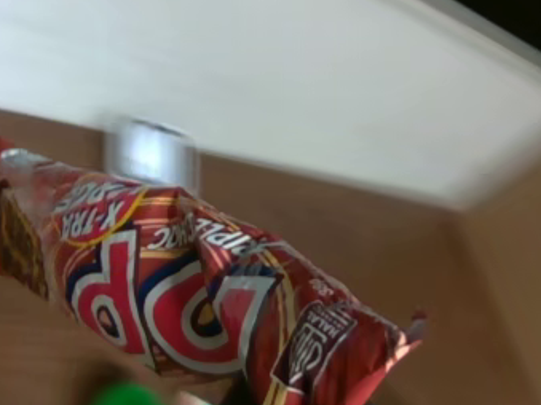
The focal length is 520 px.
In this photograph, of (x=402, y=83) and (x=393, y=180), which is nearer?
(x=402, y=83)

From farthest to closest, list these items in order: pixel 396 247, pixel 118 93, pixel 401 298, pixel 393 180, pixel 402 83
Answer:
pixel 393 180
pixel 396 247
pixel 401 298
pixel 402 83
pixel 118 93

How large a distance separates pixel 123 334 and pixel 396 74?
779 mm

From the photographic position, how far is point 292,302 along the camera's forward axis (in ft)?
0.260

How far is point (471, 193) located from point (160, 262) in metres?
1.169

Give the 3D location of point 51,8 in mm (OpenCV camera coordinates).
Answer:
(-240, -213, 576)

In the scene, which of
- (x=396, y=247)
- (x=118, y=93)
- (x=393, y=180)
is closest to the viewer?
(x=118, y=93)

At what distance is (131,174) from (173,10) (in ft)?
0.668

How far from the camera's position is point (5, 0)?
554mm

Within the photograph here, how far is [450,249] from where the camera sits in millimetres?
1108

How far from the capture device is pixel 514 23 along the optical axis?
0.925 metres

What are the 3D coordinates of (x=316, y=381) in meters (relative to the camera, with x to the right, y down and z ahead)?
(0.006, 0.024, 0.070)

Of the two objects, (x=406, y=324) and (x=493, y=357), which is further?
(x=493, y=357)

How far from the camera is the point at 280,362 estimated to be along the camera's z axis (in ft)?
0.241

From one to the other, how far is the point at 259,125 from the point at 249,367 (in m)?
0.775

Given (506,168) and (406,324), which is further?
(506,168)

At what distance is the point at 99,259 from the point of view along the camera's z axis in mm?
112

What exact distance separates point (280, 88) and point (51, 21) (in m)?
0.323

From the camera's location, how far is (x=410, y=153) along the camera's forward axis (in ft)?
3.377

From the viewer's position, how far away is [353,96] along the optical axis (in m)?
0.834

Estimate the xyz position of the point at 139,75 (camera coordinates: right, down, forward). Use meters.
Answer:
(-0.172, -0.167, 0.688)

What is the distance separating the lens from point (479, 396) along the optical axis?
900 millimetres

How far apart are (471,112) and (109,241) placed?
96.2 cm
